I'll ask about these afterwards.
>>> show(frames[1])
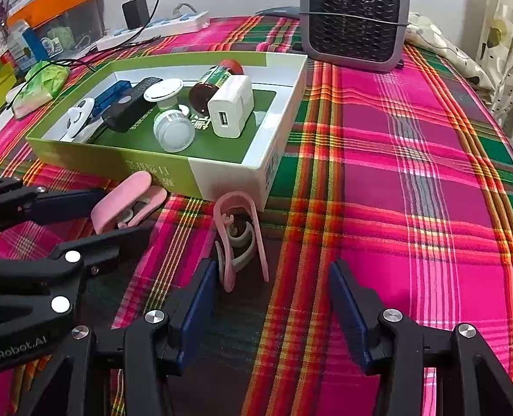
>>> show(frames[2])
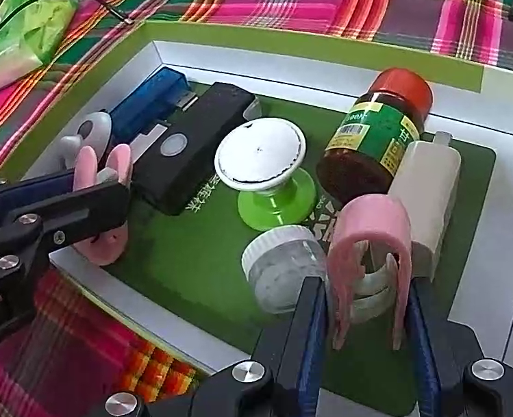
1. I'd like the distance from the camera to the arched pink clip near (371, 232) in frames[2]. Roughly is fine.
Approximately 0.10 meters.
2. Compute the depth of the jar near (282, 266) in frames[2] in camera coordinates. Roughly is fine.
Maybe 0.13 meters.
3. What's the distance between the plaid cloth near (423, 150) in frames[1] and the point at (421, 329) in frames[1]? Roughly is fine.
They're about 0.16 meters apart.
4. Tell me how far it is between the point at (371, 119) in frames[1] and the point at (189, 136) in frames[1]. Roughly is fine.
The distance is about 0.15 meters.
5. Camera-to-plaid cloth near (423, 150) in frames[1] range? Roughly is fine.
Approximately 0.17 meters.
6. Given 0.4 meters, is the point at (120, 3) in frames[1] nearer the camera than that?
no
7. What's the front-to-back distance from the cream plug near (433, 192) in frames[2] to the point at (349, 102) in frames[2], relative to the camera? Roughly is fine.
Roughly 0.08 meters.
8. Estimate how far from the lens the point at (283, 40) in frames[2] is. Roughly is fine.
It's about 0.20 meters away.
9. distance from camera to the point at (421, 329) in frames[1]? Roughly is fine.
The depth is 0.06 meters.
